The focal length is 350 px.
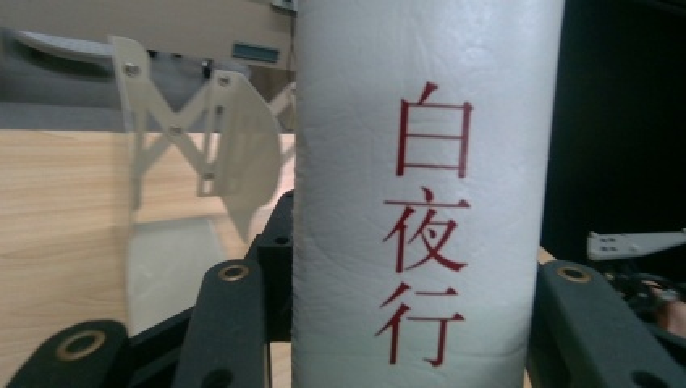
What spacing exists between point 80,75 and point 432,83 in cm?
187.1

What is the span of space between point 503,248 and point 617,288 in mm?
388

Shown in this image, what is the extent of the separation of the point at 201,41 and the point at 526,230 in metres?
1.509

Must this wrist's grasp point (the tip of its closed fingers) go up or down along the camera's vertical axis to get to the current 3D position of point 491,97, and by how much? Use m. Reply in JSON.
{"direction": "up", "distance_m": 0.023}

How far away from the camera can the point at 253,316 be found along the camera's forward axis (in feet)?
0.205

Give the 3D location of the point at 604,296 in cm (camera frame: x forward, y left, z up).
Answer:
(6.6, -4.9, -1.9)

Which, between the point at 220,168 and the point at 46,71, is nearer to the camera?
the point at 220,168

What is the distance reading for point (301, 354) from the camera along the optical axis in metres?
0.069

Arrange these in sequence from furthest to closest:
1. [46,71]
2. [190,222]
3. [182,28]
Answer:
[46,71]
[182,28]
[190,222]

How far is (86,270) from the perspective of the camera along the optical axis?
0.279 m

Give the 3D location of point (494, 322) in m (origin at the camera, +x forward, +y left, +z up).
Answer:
(0.063, -0.027, -0.023)

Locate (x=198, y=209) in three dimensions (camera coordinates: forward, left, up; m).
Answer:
(0.374, 0.155, -0.016)

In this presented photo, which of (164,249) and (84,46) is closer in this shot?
(164,249)

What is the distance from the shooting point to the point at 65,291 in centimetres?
26.1

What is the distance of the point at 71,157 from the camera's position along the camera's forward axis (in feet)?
1.209

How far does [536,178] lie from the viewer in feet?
0.199

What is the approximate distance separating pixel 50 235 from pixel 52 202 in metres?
0.041

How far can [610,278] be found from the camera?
1.143ft

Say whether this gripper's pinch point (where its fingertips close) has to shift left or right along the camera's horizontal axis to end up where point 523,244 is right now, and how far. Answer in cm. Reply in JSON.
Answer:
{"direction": "right", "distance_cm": 2.2}

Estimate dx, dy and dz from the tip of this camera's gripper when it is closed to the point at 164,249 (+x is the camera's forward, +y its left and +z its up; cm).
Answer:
(20.5, 17.3, -4.3)

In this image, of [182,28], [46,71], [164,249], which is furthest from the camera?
[46,71]

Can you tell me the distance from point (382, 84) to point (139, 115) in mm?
276

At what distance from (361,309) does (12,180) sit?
0.402 m

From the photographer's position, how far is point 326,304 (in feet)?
0.211

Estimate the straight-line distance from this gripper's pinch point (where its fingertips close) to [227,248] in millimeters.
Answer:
269

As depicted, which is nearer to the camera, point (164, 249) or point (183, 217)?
point (164, 249)

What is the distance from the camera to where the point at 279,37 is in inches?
57.87
